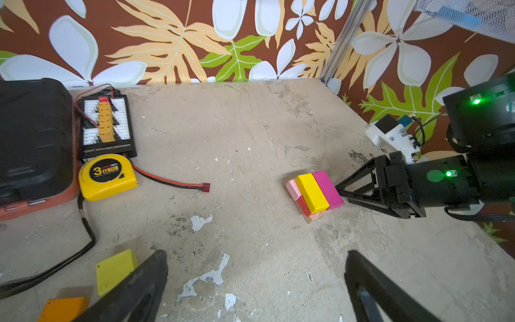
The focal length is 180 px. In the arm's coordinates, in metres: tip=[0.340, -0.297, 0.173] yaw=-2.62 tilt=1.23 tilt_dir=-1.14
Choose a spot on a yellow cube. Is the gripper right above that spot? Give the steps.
Yellow cube: pixel (115, 270)
Spot straight below the gripper: (220, 305)
Error right in the image ≈ -0.111 m
Error up in the image ≈ 0.021 m
Image right, in the arm's axes = (cos(yaw), sin(yaw)) = (cos(-2.62), sin(-2.62)) = (-0.867, -0.498)
Image up, in the arm's axes = (-sin(yaw), cos(yaw)) = (0.498, -0.867)
Move = error right × image right + error up × image up = -0.111 × (-0.867, -0.498) + 0.021 × (0.498, -0.867) = (0.107, 0.037) m
Target = tip + move = (0.340, -0.297) + (0.107, 0.037) = (0.447, -0.260) m
Length of the move = √(0.107² + 0.037²) = 0.113 m
Lined up (within 0.02 m)? 0.113 ≥ 0.02, so no
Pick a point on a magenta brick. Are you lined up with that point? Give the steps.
Magenta brick: pixel (327, 189)
Spot straight below the gripper: (220, 305)
Error right in the image ≈ 0.149 m
Error up in the image ≈ 0.138 m
Image right, in the arm's axes = (cos(yaw), sin(yaw)) = (cos(-2.62), sin(-2.62)) = (-0.867, -0.498)
Image up, in the arm's axes = (-sin(yaw), cos(yaw)) = (0.498, -0.867)
Move = error right × image right + error up × image up = 0.149 × (-0.867, -0.498) + 0.138 × (0.498, -0.867) = (-0.060, -0.194) m
Target = tip + move = (0.340, -0.297) + (-0.060, -0.194) = (0.280, -0.491) m
Length of the move = √((-0.060)² + (-0.194)²) = 0.203 m
Lined up (within 0.02 m)? 0.203 ≥ 0.02, so no
